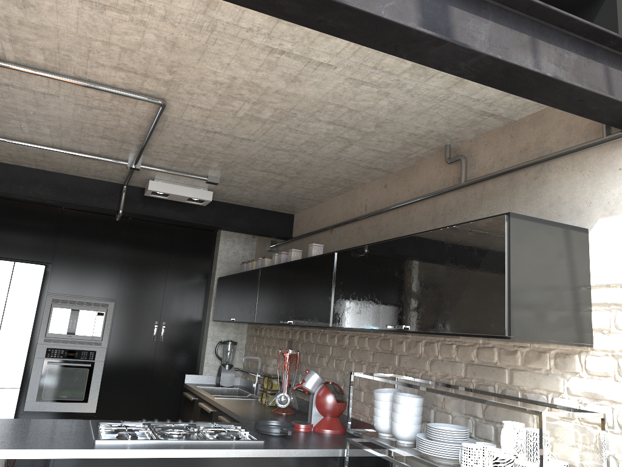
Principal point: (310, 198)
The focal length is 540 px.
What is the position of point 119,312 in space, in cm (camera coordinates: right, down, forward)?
(-180, 108, 508)

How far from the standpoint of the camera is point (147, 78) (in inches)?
91.2

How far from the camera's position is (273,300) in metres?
3.76

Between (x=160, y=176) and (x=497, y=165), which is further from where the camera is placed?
(x=160, y=176)

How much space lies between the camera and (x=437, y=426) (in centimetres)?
228

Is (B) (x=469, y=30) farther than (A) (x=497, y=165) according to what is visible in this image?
No

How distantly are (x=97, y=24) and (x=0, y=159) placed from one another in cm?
239

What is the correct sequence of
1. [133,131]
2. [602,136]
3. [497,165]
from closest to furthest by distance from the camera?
[602,136] → [497,165] → [133,131]

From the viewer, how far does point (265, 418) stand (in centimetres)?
343

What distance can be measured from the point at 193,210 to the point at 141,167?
2.89 ft

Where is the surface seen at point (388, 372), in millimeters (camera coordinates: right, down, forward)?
(432, 968, 2996)

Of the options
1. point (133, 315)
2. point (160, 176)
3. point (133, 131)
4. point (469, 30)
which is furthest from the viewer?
point (133, 315)

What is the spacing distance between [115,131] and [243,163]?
2.57ft

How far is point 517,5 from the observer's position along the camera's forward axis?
1.63 metres

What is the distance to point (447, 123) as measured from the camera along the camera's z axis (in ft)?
8.23

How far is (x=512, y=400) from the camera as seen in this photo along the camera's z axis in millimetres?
2123

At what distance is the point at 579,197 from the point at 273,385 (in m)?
2.76

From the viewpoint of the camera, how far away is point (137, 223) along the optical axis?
5.30 meters

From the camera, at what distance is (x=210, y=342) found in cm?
523

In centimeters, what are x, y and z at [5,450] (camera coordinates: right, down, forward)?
(-121, 100, 213)

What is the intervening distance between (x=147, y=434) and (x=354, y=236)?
68.4 inches

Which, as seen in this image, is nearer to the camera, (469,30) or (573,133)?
(469,30)

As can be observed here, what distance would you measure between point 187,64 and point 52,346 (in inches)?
145
